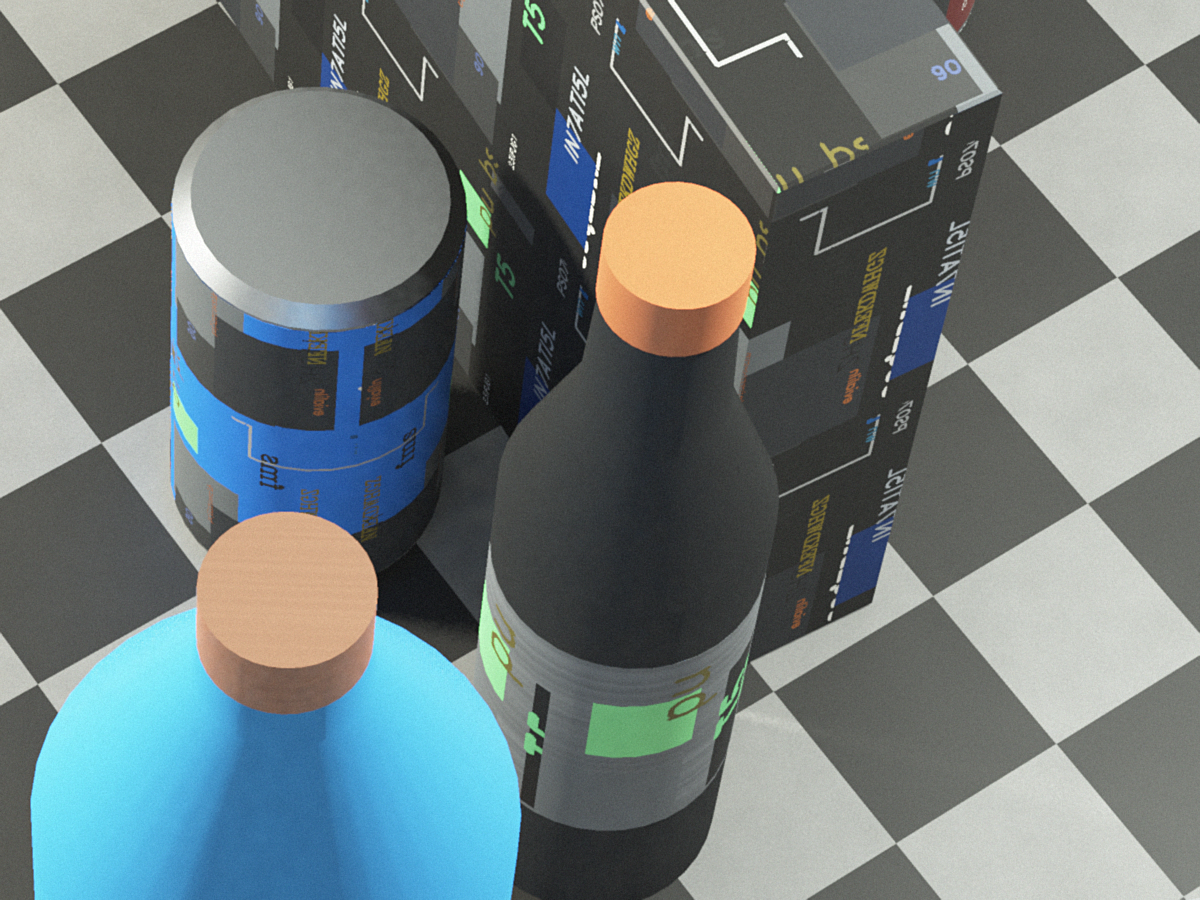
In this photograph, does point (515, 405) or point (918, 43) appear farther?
point (515, 405)

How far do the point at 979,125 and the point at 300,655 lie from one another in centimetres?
26.0

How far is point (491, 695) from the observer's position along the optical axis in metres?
1.061

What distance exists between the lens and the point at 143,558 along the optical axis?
1.154 metres

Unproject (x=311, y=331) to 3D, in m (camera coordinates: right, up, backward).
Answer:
(-0.063, 0.026, -1.052)

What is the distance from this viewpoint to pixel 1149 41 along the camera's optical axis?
4.136 feet

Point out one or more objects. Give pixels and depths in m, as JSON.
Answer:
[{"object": "bottle", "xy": [631, 561], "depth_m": 0.988}]

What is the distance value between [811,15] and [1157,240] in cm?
26.0

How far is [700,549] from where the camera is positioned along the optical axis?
3.246 ft

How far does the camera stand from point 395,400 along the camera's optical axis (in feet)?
3.567

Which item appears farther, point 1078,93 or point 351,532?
point 1078,93

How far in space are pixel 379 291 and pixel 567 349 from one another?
0.246 ft

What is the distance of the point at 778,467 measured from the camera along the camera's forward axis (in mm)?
1071

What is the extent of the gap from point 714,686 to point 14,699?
187mm

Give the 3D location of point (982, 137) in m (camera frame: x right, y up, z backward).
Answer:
(0.080, 0.065, -0.995)

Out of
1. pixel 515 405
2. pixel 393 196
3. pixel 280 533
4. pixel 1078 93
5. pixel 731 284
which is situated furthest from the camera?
pixel 1078 93

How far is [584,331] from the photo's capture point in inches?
43.29

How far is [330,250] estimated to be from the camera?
105.8 centimetres
